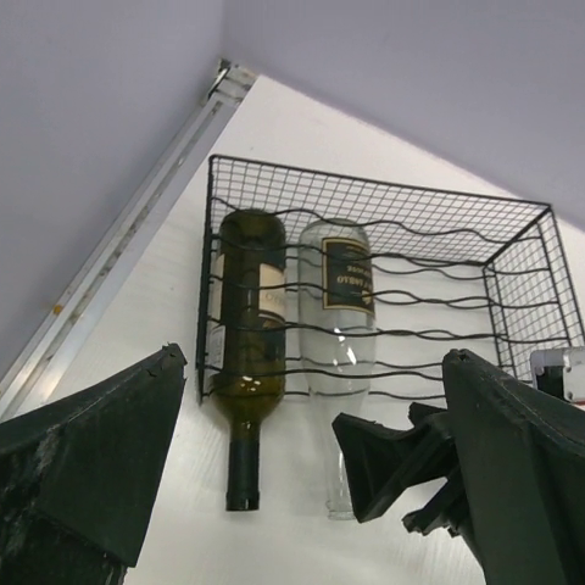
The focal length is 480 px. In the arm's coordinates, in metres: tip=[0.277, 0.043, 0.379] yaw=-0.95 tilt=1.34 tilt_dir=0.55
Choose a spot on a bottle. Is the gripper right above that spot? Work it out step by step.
Bottle: at (248, 335)
Where the gripper would land: (219, 475)
Error right in the picture ≈ 0.007 m
Error up in the picture ≈ 0.115 m
Picture right, in the arm's axes = (cos(yaw), sin(yaw)) = (cos(-0.95), sin(-0.95)) = (0.582, -0.813)
Picture up, in the arm's axes = (-sin(yaw), cos(yaw)) = (0.813, 0.582)
Move = error right × picture right + error up × picture up = 0.007 × (0.582, -0.813) + 0.115 × (0.813, 0.582) = (0.098, 0.061) m
Goal = tip + move = (0.277, 0.043) + (0.098, 0.061) = (0.375, 0.104) m
Distance to move = √(0.098² + 0.061²) = 0.115 m
Lined up (within 0.02 m)? 0.115 ≥ 0.02, so no
